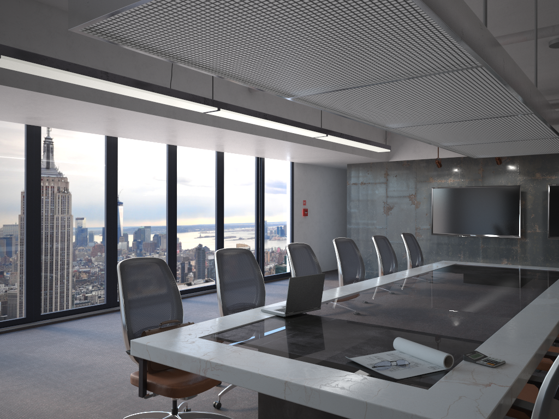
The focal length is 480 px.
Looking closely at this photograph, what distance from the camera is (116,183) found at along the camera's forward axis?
23.6 feet

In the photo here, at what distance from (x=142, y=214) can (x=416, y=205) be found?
551 centimetres

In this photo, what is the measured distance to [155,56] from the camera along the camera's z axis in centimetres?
252

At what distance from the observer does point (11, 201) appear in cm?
600

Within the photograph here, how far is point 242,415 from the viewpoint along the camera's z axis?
3.51m

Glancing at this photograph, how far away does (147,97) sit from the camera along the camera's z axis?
410cm

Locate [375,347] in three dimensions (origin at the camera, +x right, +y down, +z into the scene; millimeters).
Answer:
(521, 753, 2634)

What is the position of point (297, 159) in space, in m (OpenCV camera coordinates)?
(0.36, -1.03, 9.88)

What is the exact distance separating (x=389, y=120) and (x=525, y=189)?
555cm

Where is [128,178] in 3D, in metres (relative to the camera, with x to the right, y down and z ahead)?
(-2.30, -0.47, 7.38)

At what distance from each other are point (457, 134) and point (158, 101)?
313 centimetres

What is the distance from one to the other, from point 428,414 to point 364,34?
5.39 ft

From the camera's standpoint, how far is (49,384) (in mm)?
4130

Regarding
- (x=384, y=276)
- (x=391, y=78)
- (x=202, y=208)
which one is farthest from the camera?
(x=202, y=208)

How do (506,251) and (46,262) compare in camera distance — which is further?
(506,251)

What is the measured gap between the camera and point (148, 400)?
380 centimetres

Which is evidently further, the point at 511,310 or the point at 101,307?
the point at 101,307

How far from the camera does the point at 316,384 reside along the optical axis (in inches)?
81.2

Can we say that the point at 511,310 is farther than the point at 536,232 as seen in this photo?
No

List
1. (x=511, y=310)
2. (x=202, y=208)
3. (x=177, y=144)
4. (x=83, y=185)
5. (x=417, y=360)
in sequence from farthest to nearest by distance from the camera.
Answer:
(x=202, y=208) → (x=177, y=144) → (x=83, y=185) → (x=511, y=310) → (x=417, y=360)

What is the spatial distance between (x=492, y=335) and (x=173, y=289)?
6.86ft

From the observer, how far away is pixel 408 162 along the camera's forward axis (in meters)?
10.1

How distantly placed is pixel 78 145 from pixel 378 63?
523 centimetres
